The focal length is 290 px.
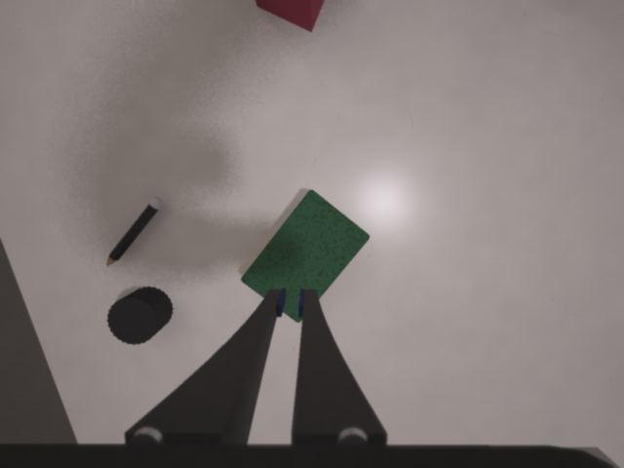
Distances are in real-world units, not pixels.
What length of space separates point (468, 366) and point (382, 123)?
264 mm

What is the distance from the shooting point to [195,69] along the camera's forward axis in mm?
267

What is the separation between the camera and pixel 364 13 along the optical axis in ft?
0.85

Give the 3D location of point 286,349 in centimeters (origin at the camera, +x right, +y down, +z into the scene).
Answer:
(-2.7, 12.1, 30.7)

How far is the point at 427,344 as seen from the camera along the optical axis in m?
0.30

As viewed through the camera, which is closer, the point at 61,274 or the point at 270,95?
the point at 270,95

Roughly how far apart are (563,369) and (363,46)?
38.2 cm

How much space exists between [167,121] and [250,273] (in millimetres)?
162

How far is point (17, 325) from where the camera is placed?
124.2 centimetres

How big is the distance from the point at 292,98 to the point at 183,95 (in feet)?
0.33

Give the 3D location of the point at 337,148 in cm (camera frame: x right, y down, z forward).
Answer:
(2.4, -8.0, 27.6)

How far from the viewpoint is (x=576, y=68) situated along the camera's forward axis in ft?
0.87

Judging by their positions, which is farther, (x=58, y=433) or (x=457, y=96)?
(x=58, y=433)

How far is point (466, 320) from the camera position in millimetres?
301

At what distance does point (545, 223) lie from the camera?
28.6 cm

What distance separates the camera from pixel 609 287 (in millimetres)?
295

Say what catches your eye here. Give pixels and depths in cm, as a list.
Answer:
- sponge (306, 253): 26.2 cm
- cap (139, 315): 27.0 cm
- pencil (135, 230): 28.0 cm
